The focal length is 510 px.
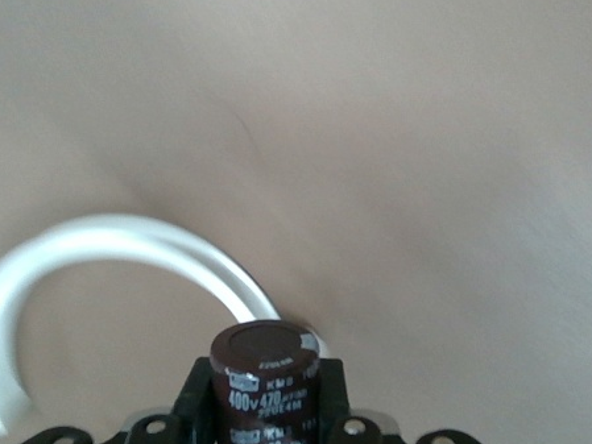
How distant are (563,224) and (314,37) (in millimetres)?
144

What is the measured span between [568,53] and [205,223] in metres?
0.180

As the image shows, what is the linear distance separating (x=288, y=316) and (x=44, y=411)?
0.157 meters

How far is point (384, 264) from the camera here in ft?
0.824

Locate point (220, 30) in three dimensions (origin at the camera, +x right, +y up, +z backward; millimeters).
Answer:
(-33, 84, -222)

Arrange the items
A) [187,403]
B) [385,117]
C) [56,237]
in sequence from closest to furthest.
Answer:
[187,403] → [385,117] → [56,237]

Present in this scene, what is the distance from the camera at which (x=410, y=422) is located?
28.0 centimetres

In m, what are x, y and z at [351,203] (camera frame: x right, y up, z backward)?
(0.026, 0.009, -0.243)

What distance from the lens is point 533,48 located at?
0.215 meters

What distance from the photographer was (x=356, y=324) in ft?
0.863

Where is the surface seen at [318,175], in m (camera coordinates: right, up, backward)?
(0.010, 0.022, -0.240)

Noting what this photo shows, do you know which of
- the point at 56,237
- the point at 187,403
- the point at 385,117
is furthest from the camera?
the point at 56,237

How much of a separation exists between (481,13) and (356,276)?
5.17 inches

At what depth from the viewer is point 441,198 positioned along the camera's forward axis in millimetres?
238

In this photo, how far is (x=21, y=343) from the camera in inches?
11.11

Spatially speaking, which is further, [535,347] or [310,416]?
[535,347]

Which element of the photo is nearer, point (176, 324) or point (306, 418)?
point (306, 418)

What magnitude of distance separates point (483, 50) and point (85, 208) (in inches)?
7.88

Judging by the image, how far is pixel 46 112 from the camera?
0.239 metres

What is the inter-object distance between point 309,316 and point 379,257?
48 mm

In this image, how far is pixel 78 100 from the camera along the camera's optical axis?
9.29 inches

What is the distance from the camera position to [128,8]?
0.726ft

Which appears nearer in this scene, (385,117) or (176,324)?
(385,117)
